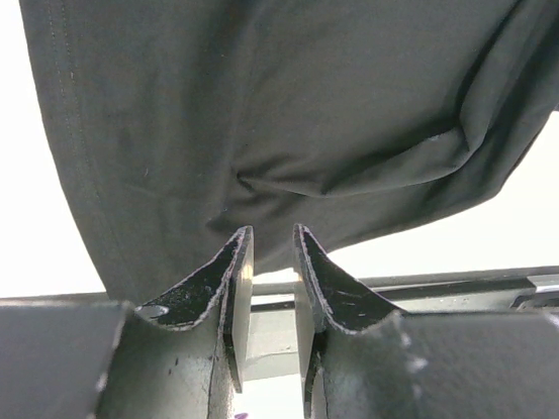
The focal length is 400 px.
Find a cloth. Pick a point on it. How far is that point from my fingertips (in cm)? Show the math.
Where the fingertips would meet: pixel (271, 234), depth ≈ 14.9 cm
Cloth: pixel (354, 90), depth ≈ 28.0 cm
Forward = object depth − fingertip depth = 28.0 − 14.9 = 13.1 cm
Right of the fingertips ≈ 5.7 cm
Down from the fingertips ≈ -8.6 cm
Distance = √(forward² + right² + down²) = √(13.1² + 5.7² + (-8.6)²) = 16.7 cm
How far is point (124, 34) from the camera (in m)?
0.22
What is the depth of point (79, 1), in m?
0.21
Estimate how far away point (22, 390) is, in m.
0.03
